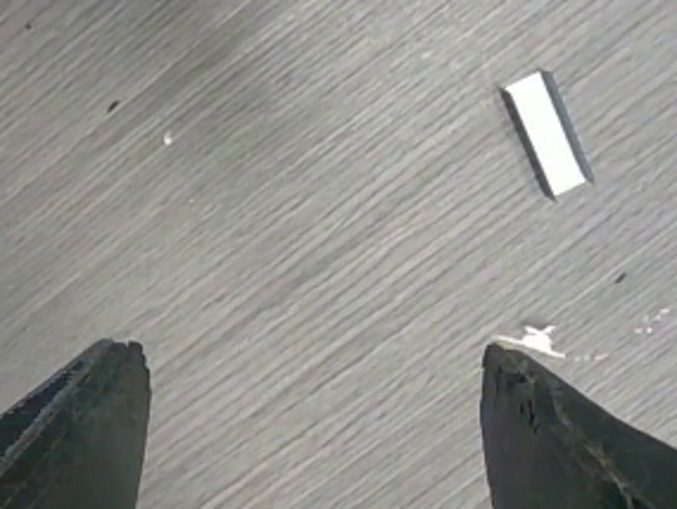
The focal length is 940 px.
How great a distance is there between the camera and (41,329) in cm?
27.1

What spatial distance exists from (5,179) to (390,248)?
111 millimetres

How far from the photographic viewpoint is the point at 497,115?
0.27m

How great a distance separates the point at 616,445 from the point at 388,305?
0.18 meters

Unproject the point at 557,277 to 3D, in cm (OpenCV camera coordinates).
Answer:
(6.6, 0.7, 28.1)

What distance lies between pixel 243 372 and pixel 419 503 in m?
0.07

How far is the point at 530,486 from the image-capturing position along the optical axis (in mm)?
112

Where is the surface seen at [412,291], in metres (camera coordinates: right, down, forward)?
(0.022, 0.011, 0.278)

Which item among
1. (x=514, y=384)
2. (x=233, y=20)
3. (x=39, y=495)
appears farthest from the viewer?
(x=233, y=20)

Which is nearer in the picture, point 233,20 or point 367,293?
point 233,20

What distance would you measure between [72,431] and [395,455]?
199 mm

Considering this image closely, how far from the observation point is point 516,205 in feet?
0.90

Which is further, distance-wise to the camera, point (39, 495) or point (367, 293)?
point (367, 293)

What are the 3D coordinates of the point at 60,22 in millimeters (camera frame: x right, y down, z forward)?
(-74, -62, 247)

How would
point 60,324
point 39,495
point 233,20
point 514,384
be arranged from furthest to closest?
point 60,324 > point 233,20 > point 514,384 > point 39,495

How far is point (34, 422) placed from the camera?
10.6 centimetres

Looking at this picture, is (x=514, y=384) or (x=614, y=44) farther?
(x=614, y=44)

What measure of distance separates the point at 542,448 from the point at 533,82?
173mm

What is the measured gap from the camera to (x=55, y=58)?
0.818 ft

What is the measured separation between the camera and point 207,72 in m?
0.25

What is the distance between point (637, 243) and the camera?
0.28 meters

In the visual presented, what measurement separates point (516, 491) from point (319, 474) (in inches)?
7.04

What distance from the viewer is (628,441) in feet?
0.33
